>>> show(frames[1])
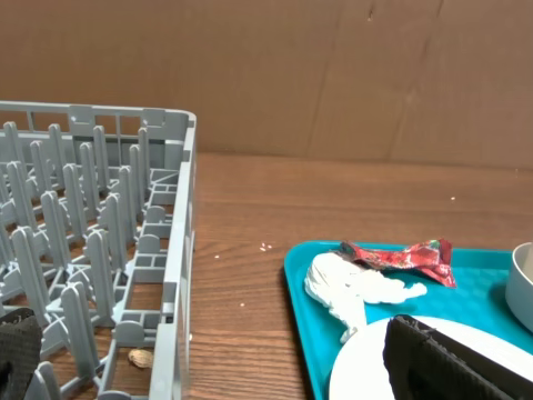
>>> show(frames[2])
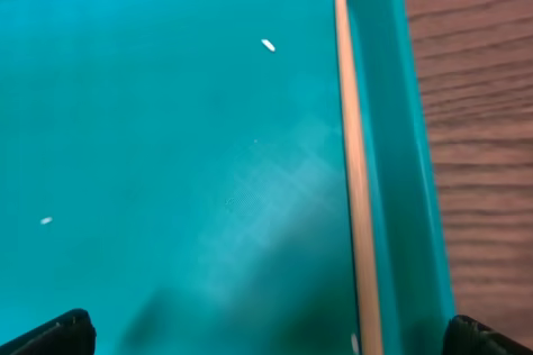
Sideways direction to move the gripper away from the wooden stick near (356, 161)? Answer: left
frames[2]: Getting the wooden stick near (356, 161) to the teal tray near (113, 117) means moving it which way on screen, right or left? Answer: left
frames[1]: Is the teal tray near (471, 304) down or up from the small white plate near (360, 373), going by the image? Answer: up
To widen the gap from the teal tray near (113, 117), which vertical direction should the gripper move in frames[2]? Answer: down
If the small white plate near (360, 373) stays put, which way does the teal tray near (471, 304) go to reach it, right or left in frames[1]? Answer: left
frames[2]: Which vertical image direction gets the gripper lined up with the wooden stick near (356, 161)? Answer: up
